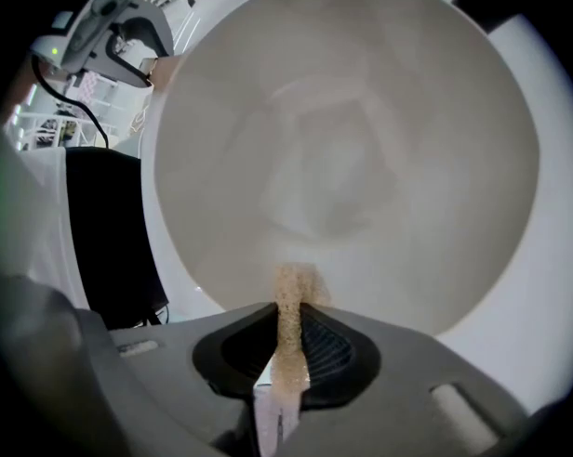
How far is the point at column 193, row 161 from me, looking through this camera? (Unit: centimetres)
Answer: 15.1 centimeters
How far is the point at column 369, row 168 from me, looking through this camera? (Unit: centimetres)
Answer: 11.4 centimeters
How far is the point at column 363, row 154 from me, looking through this camera? (Unit: centimetres)
Answer: 11.5 centimeters
How far is the point at column 359, row 325 from me, looking through this camera? (Unit: centimetres)
Answer: 6.0 centimeters
